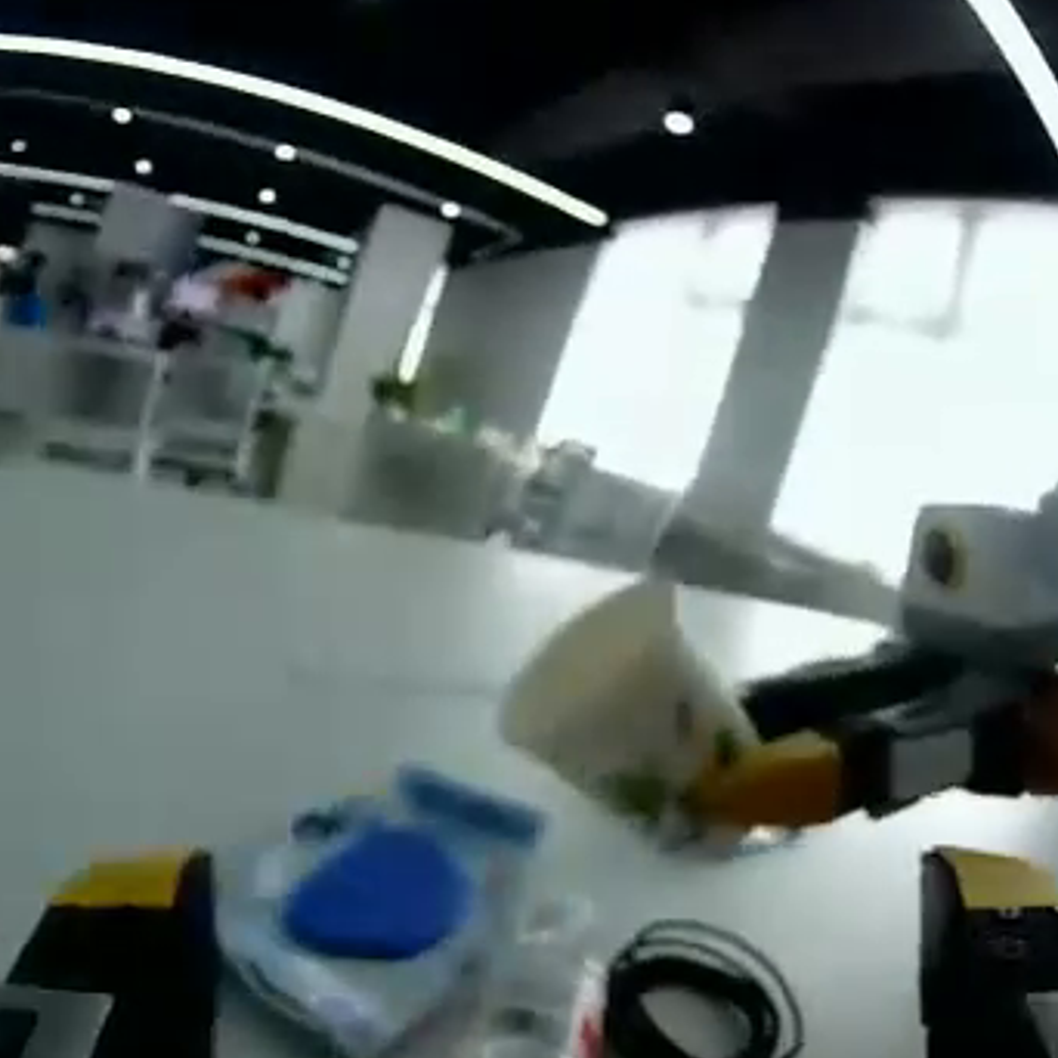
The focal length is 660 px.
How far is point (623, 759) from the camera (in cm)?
18.9
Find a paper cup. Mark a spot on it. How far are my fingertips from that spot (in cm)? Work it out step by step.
Where the fingertips would meet: at (547, 834), depth ≈ 12.4 cm
Paper cup: at (614, 703), depth ≈ 18.5 cm
Forward = object depth - fingertip depth = 18.5 - 12.4 = 6.1 cm
Right of the fingertips ≈ 1.8 cm
Down from the fingertips ≈ -1.5 cm
Total distance = √(forward² + right² + down²) = √(6.1² + 1.8² + (-1.5)²) = 6.5 cm
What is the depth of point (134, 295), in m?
2.473
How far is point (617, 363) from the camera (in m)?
4.058
